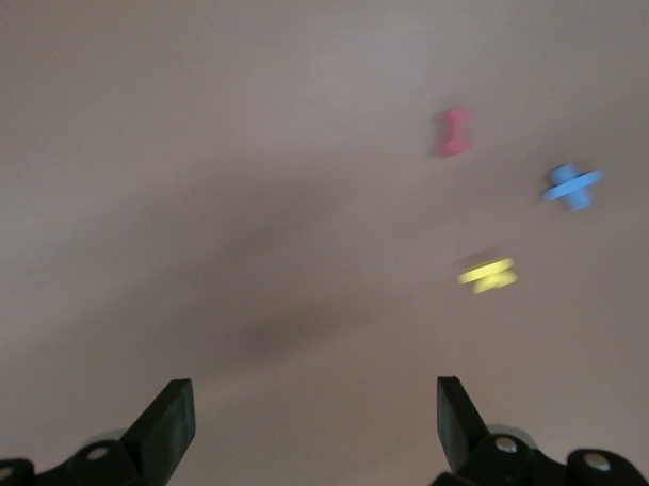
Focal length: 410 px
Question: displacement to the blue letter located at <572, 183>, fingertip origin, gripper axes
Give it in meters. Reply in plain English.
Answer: 0.188 m right, 0.079 m up and 0.158 m forward in the hand's frame.

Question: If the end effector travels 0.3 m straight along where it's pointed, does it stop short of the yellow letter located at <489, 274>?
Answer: no

